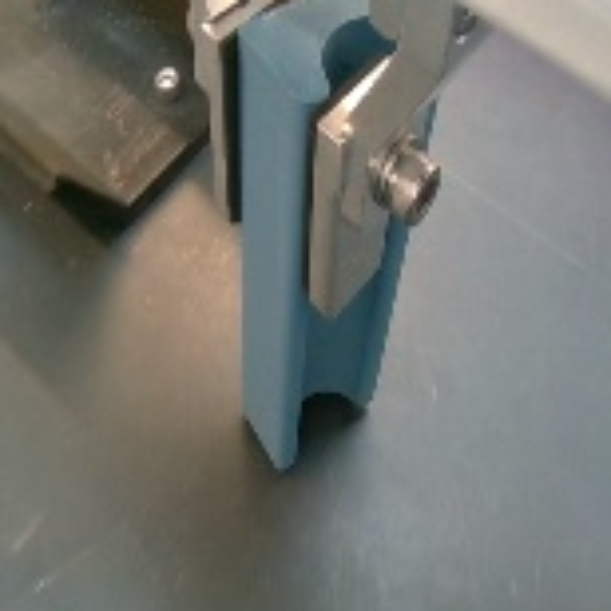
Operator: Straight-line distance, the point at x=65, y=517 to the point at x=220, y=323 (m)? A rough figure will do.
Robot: Around 0.07 meters.
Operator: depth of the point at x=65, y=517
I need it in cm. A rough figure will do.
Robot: Around 18 centimeters.
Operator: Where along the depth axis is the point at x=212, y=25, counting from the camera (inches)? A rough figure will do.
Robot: Around 5 inches.
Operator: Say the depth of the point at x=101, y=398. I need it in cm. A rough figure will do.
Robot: Around 20 centimeters.
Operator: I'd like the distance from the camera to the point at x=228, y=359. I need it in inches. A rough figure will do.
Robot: Around 8 inches.
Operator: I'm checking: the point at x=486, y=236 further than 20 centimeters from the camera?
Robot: Yes.
